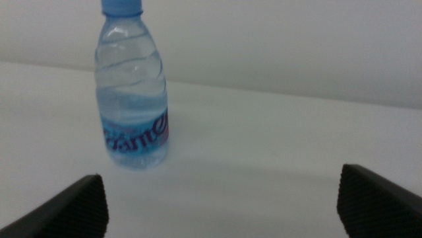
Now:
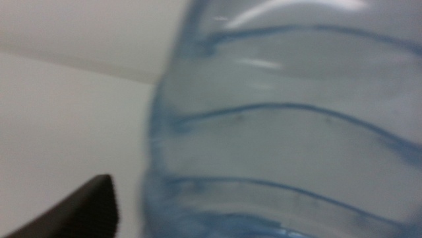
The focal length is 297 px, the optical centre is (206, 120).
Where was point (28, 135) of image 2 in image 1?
[18, 105]
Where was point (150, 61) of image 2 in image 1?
[83, 62]
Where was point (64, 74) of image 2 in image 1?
[27, 73]
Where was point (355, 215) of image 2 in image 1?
on the gripper
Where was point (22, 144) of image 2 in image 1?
[17, 109]
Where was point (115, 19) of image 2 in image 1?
[57, 36]
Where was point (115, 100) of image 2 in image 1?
[65, 85]
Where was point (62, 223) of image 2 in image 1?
on the gripper
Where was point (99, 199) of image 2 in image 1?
on the gripper
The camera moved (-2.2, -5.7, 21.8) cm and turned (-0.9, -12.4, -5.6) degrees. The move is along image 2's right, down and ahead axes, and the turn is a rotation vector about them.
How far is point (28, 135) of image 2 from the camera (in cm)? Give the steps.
Same point in image 1: (18, 105)
Lens distortion: small
Without the rotation = (18, 105) rotated by (0.9, 12.4, 5.6) degrees = (100, 89)
Shift in x = 100 − 28 = 72 px
Pixels from centre = 100 − 206 = -106 px
Depth = (focal length × move right − pixels from centre × move ahead) / shift = (297 × (-2.2) − (-106) × 21.8) / 72 = (-653.4 − (-2310.8)) / 72 = 1657.4 / 72 = 23.0 cm
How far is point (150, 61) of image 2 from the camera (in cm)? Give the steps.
Same point in image 1: (83, 62)
Lens distortion: small
Without the rotation = (83, 62) rotated by (0.9, 12.4, 5.6) degrees = (159, 53)
Shift in x = 159 − 150 = 9 px, too small to triangulate
Depth ≈ 35.1 cm
